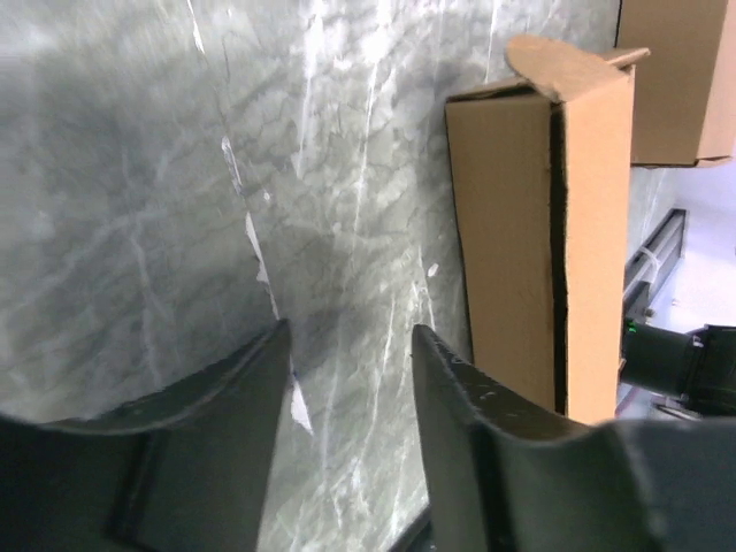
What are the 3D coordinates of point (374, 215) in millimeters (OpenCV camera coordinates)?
(3, -25, 175)

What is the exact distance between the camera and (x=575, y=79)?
13.0 cm

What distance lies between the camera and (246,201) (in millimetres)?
135

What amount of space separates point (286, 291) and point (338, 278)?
23 millimetres

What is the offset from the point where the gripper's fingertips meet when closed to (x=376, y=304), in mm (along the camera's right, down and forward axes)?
(10, -7, 37)

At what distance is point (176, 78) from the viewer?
0.114 metres

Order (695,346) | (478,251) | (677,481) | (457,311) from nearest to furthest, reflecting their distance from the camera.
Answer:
(677,481), (478,251), (457,311), (695,346)

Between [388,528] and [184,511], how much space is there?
0.186m

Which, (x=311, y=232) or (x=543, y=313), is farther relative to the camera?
(x=543, y=313)

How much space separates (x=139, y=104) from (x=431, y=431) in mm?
105

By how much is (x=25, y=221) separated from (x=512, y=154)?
151 millimetres

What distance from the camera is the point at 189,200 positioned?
12.2 cm

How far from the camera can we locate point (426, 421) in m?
0.113

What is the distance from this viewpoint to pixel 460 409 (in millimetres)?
78

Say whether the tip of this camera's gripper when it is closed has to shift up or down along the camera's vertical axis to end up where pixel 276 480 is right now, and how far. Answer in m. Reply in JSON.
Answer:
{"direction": "down", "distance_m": 0.057}

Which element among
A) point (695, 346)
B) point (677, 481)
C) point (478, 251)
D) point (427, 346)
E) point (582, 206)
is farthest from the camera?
point (695, 346)

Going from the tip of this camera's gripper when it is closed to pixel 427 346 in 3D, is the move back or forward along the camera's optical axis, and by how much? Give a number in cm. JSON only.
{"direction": "back", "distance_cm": 3.2}

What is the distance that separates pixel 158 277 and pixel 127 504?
0.074 metres

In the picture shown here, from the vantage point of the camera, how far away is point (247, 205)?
0.135m

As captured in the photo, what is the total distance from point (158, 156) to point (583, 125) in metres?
0.117

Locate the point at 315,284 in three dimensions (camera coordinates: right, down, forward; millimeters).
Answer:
(-18, 2, 161)

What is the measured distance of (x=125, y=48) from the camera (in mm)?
104

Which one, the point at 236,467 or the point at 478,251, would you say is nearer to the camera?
the point at 236,467

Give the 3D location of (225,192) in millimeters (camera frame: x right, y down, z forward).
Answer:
(-40, -25, 129)

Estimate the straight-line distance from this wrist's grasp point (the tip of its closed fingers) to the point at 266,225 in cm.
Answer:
4.3

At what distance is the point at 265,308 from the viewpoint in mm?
147

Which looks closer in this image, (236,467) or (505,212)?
(236,467)
